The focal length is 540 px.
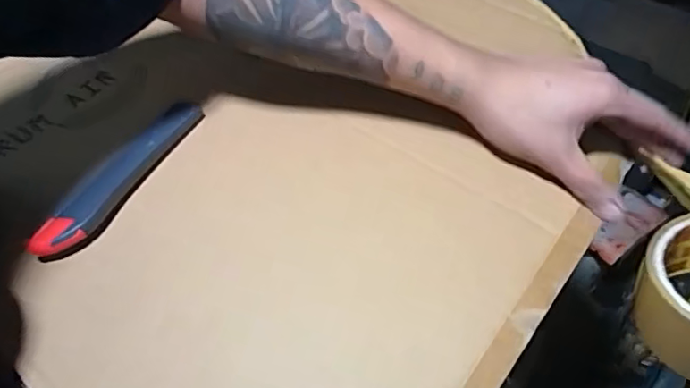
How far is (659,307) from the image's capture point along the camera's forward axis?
0.283 meters

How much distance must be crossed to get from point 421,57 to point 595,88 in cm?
11.8

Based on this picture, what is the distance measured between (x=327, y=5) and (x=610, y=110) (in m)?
0.202

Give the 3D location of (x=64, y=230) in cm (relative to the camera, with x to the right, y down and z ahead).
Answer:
(-19.1, 2.5, 36.6)

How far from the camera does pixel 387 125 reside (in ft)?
1.400

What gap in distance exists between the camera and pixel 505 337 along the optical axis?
1.051 ft

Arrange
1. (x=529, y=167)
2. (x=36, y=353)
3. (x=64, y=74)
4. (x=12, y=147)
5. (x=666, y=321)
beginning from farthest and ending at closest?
(x=64, y=74)
(x=12, y=147)
(x=529, y=167)
(x=36, y=353)
(x=666, y=321)

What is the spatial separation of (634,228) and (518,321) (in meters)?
1.201

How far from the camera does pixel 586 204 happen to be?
36.4 cm

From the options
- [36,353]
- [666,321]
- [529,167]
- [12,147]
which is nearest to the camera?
[666,321]

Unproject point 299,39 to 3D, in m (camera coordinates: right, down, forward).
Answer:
(-0.031, -0.106, 0.369)

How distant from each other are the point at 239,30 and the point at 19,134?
0.214 meters

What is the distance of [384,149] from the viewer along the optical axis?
414 mm

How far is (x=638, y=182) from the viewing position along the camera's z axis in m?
1.554

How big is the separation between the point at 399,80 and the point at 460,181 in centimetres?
8.6

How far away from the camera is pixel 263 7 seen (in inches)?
14.14

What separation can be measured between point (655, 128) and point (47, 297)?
16.89 inches

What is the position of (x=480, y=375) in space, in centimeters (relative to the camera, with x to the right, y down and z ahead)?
(7.8, 10.4, 31.0)

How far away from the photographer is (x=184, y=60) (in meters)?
0.484

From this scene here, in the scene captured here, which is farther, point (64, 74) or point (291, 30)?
point (64, 74)

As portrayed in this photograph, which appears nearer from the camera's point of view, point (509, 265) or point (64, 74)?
point (509, 265)

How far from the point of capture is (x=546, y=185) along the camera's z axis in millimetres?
382
